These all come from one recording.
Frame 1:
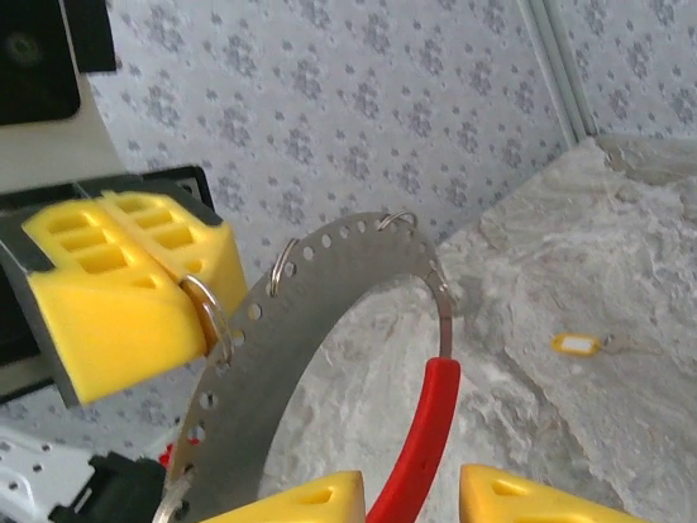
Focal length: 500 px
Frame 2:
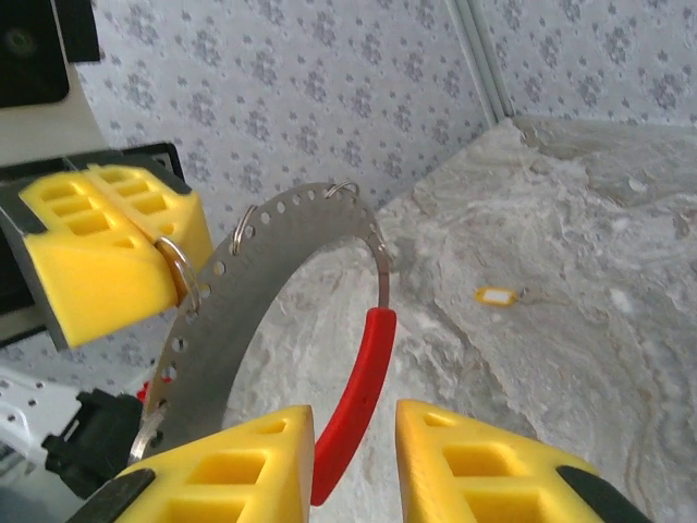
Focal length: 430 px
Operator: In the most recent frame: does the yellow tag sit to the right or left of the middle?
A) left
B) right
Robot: B
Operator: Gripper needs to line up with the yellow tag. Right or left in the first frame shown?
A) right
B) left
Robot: A
